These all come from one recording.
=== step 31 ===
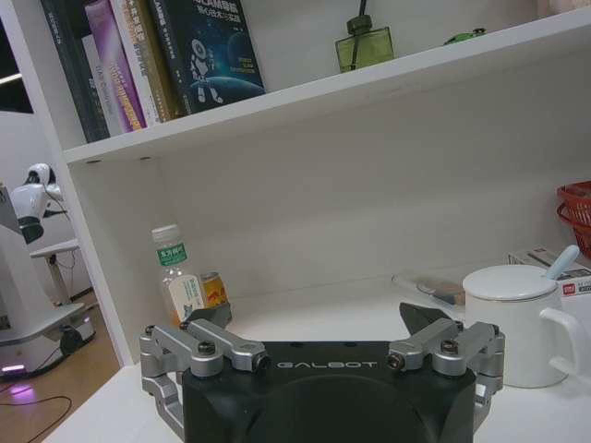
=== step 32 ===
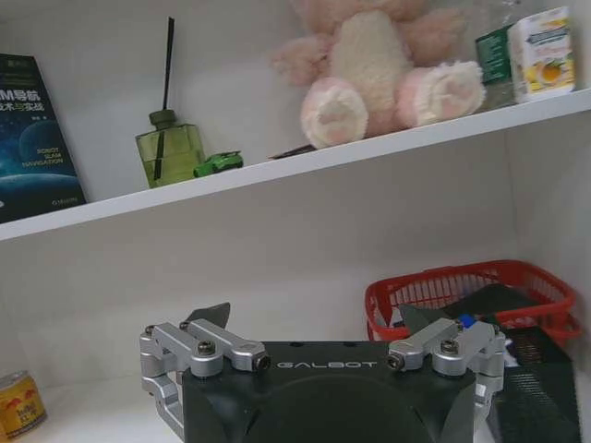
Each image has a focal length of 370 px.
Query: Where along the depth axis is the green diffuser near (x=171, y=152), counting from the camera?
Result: About 563 millimeters
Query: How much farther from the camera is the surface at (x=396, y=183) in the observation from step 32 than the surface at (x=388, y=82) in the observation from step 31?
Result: 123 millimeters
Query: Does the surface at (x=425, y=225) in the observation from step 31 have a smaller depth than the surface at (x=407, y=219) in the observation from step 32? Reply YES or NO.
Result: NO
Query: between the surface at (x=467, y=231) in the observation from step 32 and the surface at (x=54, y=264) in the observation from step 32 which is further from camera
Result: The surface at (x=54, y=264) in the observation from step 32
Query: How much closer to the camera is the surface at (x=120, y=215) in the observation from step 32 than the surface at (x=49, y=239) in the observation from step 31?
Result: 2938 millimeters
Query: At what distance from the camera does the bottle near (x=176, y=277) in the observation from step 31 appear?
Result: About 538 millimeters
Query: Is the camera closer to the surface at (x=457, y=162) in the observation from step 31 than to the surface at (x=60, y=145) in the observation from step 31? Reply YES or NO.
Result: NO
